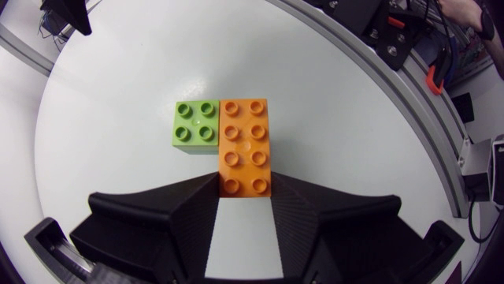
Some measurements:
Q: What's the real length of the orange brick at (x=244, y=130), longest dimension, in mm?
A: 63 mm
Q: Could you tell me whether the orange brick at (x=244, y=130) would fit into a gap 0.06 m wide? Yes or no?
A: Yes
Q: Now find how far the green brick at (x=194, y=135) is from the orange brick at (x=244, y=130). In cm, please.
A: 3.3 cm
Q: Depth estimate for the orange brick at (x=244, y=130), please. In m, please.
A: 0.116 m
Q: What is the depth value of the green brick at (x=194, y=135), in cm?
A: 11.6 cm
